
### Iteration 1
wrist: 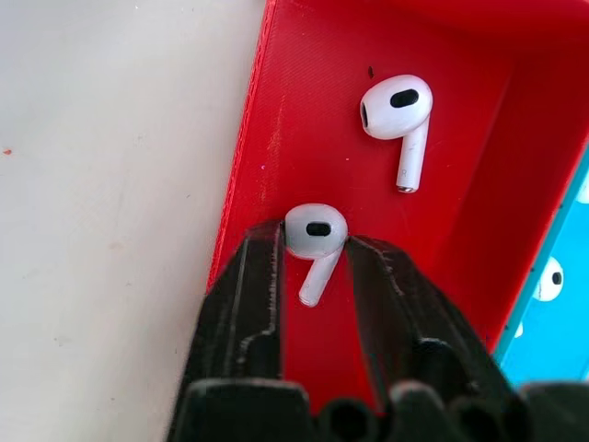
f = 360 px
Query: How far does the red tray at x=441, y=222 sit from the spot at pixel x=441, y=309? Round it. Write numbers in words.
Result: six centimetres
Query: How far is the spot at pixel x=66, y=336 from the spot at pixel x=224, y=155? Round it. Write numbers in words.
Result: seven centimetres
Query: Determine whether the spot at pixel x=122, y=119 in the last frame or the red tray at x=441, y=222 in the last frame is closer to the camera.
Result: the spot at pixel x=122, y=119 in the last frame

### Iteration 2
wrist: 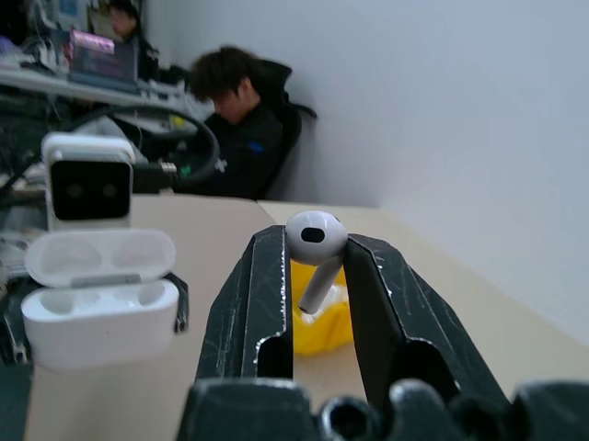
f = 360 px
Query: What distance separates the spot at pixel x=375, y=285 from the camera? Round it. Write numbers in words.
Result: seven centimetres
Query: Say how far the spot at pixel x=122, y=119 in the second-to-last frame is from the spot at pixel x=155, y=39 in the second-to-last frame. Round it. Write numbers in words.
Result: two centimetres

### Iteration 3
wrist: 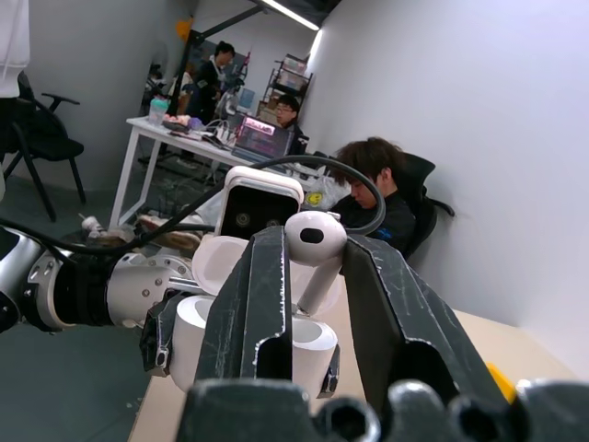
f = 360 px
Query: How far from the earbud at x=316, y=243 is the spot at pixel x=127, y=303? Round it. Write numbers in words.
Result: twenty-two centimetres
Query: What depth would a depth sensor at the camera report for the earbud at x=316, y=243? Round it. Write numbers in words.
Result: ten centimetres
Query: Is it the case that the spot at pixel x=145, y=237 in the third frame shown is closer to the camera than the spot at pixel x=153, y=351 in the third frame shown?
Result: no
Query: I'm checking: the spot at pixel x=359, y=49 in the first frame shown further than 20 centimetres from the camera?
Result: no

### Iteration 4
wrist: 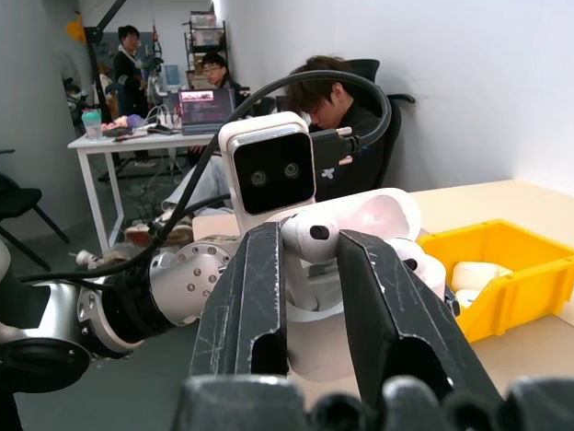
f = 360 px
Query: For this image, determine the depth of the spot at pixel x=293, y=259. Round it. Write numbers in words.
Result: eleven centimetres
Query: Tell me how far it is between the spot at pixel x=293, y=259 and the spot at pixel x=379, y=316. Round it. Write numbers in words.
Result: four centimetres
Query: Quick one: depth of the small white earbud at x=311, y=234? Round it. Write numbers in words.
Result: ten centimetres
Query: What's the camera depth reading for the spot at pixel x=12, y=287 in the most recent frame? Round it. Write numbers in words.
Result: twenty-five centimetres
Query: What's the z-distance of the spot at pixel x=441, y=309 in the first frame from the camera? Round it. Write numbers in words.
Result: seven centimetres
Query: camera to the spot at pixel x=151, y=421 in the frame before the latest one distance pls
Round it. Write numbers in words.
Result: twenty-nine centimetres
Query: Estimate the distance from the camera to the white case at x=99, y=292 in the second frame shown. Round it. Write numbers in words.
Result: fifteen centimetres
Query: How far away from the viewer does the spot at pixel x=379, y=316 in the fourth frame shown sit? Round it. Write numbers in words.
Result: six centimetres
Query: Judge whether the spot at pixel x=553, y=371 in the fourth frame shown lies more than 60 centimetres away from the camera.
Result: no
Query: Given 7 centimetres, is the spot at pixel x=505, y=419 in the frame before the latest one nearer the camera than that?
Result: yes
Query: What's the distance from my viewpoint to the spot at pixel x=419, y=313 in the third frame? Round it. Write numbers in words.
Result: six centimetres
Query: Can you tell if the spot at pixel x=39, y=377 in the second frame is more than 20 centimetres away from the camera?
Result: yes
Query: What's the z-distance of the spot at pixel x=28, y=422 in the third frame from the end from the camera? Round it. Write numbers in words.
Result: twenty-seven centimetres
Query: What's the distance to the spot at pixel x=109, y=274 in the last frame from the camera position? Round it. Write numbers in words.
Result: twenty-seven centimetres
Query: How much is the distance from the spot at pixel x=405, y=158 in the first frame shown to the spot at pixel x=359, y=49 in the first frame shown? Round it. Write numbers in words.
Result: three centimetres
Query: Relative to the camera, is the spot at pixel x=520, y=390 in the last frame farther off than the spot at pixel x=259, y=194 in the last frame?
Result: no
